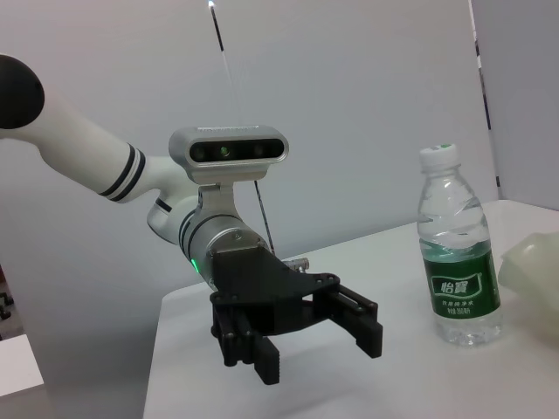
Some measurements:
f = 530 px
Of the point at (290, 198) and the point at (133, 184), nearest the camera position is the point at (133, 184).
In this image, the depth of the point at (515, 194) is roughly 878 mm.
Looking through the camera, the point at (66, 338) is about 871 mm away.
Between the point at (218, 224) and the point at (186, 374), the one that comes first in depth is the point at (218, 224).
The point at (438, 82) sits 872 mm from the camera.
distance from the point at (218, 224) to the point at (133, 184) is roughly 140 mm
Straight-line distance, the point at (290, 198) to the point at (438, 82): 308 mm.
